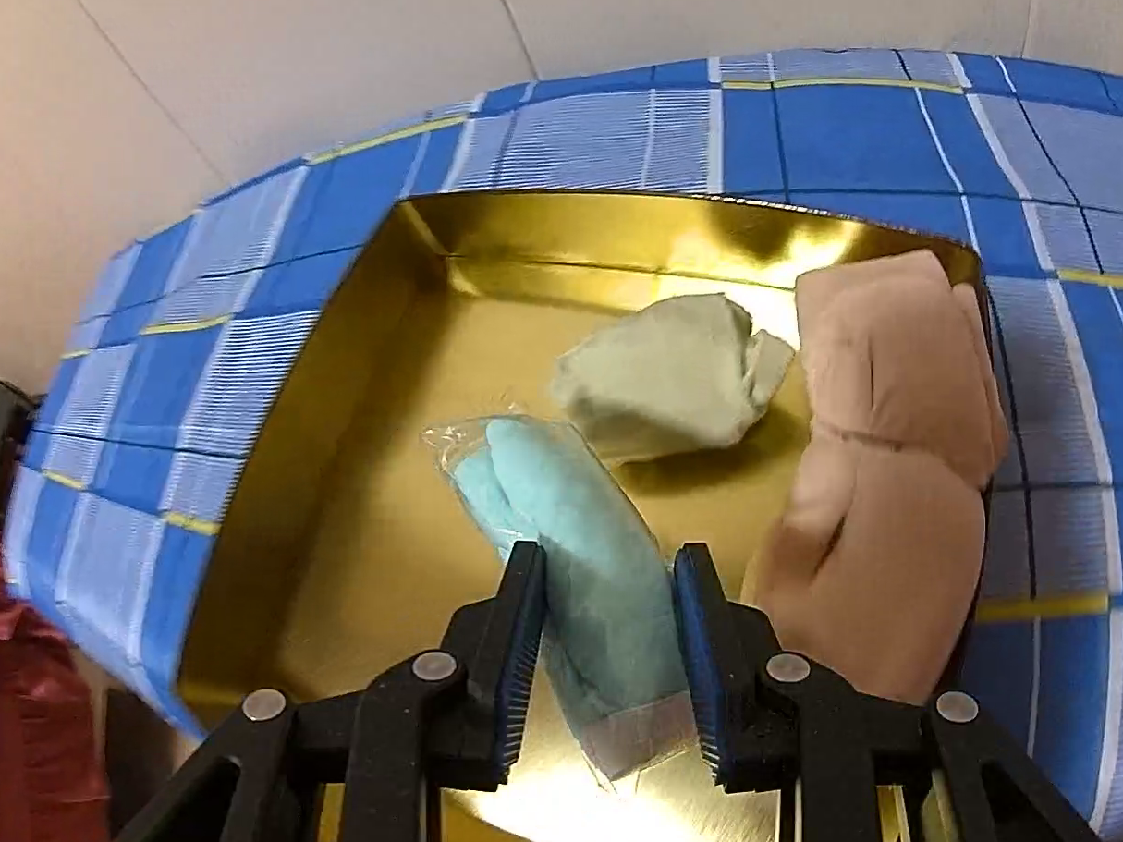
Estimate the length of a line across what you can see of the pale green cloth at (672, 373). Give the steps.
Real size ≈ 6.0 cm
Edges: (641, 310), (711, 450)
Apparent size = √((711 − 641)² + (450 − 310)²) = 157 px
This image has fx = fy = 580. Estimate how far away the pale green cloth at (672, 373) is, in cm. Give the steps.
Depth = focal length × real size / apparent size = 580 × 6.0 / 157 = 22.2 cm
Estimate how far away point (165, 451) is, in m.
0.35
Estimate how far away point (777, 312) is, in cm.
25.7
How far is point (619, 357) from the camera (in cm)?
22.2
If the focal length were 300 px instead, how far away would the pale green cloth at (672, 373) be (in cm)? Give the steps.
Depth = focal length × real size / apparent size = 300 × 6.0 / 157 = 11.5 cm
